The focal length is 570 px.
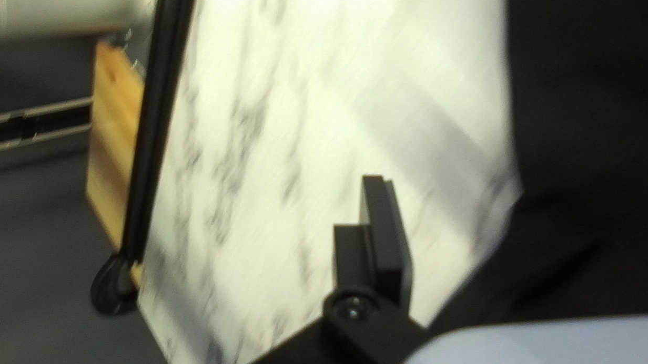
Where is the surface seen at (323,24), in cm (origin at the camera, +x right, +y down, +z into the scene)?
(-0.1, -8.5, 31.2)

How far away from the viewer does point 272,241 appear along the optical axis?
41.0 cm

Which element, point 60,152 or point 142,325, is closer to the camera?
point 142,325

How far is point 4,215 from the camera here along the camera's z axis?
0.803m

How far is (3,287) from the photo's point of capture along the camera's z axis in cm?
72.5

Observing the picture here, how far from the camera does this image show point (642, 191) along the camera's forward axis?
185mm

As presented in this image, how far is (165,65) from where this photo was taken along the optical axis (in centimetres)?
45.6

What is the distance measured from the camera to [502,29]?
0.233 metres

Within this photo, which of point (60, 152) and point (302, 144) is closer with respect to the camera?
point (302, 144)

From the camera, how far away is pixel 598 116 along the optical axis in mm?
192

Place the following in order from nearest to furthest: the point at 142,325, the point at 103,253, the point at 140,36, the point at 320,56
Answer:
the point at 320,56, the point at 140,36, the point at 142,325, the point at 103,253

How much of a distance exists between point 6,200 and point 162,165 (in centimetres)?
43.0

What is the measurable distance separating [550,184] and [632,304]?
0.057 meters

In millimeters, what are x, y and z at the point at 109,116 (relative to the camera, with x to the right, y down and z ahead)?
(-232, -71, 614)

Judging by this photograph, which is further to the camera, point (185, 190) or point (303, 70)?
point (185, 190)

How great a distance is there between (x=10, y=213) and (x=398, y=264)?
841 millimetres

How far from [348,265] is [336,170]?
216mm

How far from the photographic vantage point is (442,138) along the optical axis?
0.269 m

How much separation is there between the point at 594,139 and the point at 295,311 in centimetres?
26.6

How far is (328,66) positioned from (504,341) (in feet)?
0.847

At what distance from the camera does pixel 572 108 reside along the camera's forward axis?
0.198m

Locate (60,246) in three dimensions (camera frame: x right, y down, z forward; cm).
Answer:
(-37.0, 9.0, 79.0)

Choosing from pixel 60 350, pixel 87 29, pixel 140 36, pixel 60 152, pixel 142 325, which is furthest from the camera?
pixel 60 152
